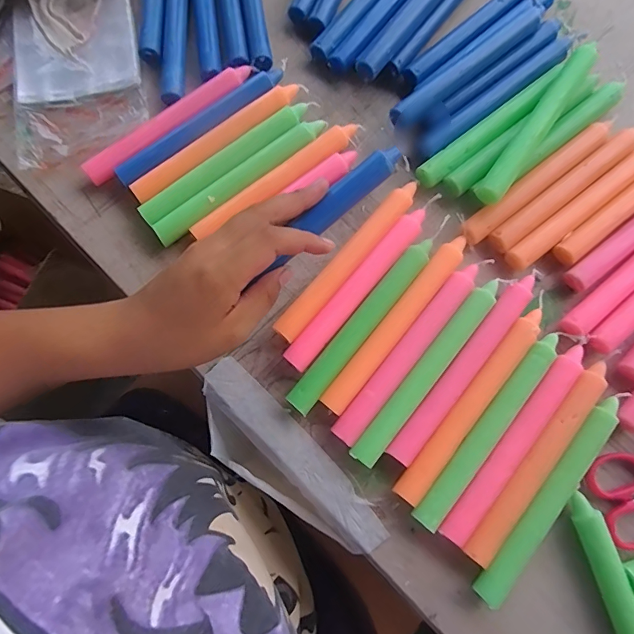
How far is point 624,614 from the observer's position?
0.938 ft

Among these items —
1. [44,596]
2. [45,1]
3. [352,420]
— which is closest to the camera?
[44,596]

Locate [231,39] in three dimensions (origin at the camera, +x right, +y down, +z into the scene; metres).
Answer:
(-0.074, -0.240, 0.384)

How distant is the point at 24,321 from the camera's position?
29.5 centimetres

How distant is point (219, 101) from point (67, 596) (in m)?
0.35

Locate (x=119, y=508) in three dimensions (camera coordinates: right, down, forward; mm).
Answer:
(-104, 101, 235)

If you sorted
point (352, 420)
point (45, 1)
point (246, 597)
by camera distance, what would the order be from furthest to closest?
point (45, 1) → point (352, 420) → point (246, 597)

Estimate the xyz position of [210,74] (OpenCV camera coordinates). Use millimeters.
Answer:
(-89, -202, 372)

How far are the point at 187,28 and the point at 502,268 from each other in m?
0.34

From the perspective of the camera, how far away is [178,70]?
375 millimetres

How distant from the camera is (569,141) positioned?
0.36 metres

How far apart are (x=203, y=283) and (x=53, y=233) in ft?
3.02

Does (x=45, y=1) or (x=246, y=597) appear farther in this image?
(x=45, y=1)

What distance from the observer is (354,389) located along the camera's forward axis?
1.061ft

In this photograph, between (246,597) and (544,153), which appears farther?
(544,153)

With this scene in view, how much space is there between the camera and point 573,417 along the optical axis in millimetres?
311

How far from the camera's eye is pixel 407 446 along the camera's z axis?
314 millimetres

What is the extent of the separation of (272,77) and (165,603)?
38.1cm

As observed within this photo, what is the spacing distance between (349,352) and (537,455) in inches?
5.89

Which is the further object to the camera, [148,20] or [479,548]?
[148,20]

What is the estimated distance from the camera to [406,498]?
1.014ft

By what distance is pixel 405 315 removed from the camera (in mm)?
333

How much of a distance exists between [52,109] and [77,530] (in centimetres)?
33.8
